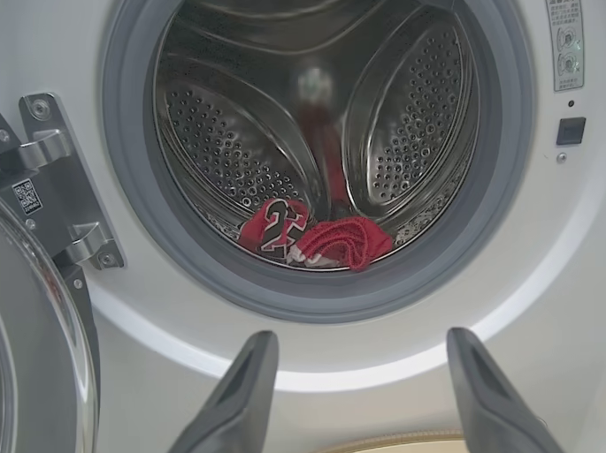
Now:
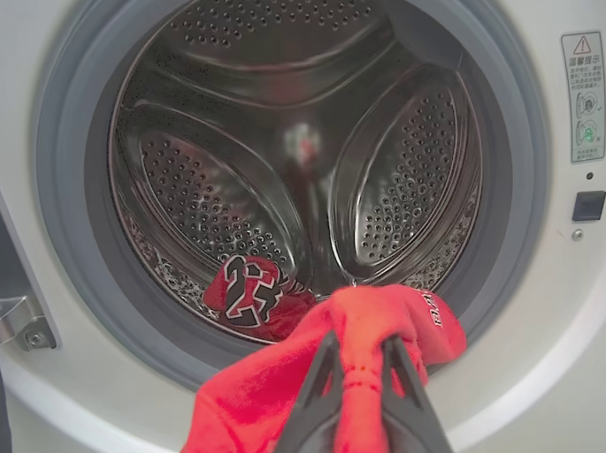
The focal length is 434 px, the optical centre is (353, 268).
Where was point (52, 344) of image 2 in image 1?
[121, 264]
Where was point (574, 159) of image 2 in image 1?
[557, 88]
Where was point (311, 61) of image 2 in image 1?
[322, 7]
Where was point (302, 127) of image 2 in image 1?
[314, 72]
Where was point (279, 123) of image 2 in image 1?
[292, 68]
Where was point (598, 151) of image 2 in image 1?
[578, 80]
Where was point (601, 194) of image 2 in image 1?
[581, 120]
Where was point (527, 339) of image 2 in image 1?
[519, 252]
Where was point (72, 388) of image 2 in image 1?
[137, 301]
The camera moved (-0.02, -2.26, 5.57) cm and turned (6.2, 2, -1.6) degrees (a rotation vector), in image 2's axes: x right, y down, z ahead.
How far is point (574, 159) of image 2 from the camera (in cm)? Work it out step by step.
Same point in image 1: (557, 88)
Lens distortion: small
Corrected for the turn = (557, 88) rotated by (-6.2, -2, 1.6) degrees = (536, 148)
Parallax in x = 536 − 574 = -38 px
Pixels from centre = 536 − 353 = 183 px
Depth = (focal length × move right − pixels from centre × move ahead) / parallax = (434 × (-0.02) − 183 × 5.57) / (-38) = (-8.68 − 1019.31) / (-38) = -1027.99 / (-38) = 27.1 cm
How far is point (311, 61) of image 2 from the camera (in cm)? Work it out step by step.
Same point in image 1: (322, 7)
Lens distortion: small
Corrected for the turn = (322, 7) rotated by (-6.2, -2, 1.6) degrees = (315, 66)
Parallax in y = 66 − 61 = 5 px, too small to triangulate
Estimated depth ≈ 49.8 cm
